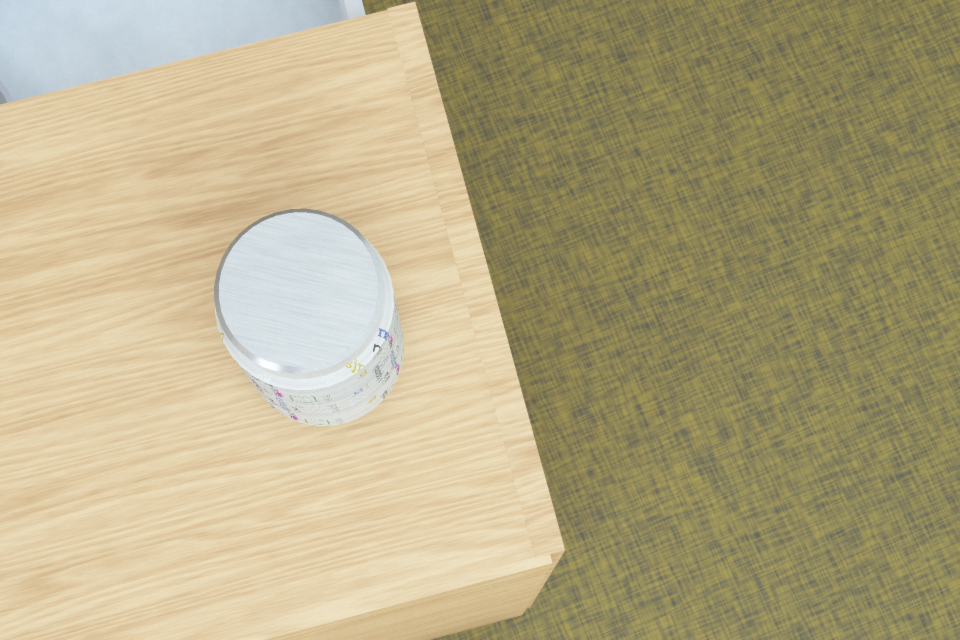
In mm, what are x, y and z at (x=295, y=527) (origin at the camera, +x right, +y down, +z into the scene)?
(-74, 83, 644)

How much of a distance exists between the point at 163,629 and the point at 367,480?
99mm

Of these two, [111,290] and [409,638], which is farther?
[409,638]

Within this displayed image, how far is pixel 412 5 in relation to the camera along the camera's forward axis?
694mm

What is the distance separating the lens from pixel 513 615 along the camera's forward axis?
106.3 centimetres

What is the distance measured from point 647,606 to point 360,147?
0.52 meters

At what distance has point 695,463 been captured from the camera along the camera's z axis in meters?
1.12

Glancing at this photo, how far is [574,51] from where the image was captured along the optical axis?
3.895ft

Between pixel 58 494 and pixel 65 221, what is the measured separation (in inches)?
4.52

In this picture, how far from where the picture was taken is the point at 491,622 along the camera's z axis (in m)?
1.08

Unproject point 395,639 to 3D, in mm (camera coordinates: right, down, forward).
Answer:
(-50, 189, 946)

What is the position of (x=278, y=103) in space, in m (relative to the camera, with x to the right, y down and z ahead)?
(-0.086, -0.093, 0.685)

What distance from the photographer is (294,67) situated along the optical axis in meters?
0.69

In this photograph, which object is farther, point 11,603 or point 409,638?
point 409,638

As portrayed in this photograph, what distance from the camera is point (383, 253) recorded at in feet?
2.20

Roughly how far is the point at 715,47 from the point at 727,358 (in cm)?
23.5

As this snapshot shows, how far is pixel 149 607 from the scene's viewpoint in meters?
0.64

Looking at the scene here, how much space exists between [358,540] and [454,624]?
33.1 centimetres

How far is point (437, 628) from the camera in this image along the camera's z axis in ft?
3.12

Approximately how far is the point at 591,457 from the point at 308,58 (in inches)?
19.75
